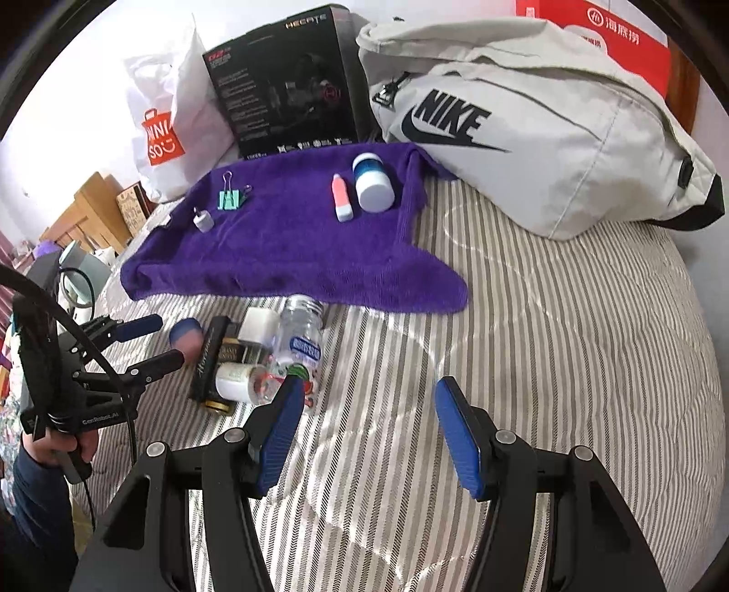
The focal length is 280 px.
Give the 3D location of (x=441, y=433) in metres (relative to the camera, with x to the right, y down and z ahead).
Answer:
(0.044, 0.078, 0.159)

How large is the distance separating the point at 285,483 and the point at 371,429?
0.07m

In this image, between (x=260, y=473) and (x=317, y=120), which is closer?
(x=260, y=473)

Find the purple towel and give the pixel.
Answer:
(292, 246)

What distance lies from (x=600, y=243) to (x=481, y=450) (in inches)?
11.11

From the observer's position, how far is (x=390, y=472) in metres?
0.15

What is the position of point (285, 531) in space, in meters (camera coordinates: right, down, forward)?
(-0.055, 0.144, 0.134)

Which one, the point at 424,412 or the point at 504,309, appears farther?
the point at 504,309

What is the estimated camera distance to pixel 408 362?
0.19 meters

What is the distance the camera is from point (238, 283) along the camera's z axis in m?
0.23

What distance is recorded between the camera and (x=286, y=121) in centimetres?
34.0

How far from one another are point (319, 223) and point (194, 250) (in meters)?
0.17

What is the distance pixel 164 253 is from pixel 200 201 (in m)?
0.10

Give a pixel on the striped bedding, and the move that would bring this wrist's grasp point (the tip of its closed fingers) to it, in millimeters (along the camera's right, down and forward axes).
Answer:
[569,345], offset (150, -9, 43)

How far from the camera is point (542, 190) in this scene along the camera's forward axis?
0.19 meters

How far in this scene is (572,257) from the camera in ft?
0.70

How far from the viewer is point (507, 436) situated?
74mm

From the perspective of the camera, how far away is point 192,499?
14.6 cm

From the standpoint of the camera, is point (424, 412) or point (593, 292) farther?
point (593, 292)
